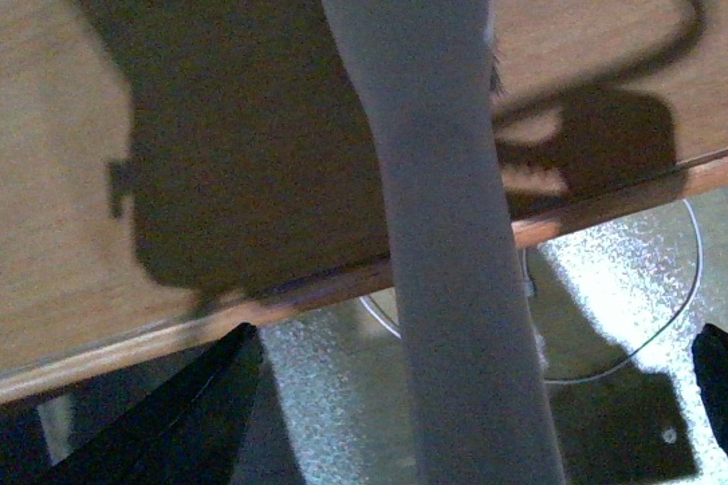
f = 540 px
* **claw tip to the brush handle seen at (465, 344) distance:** 1.2 centimetres
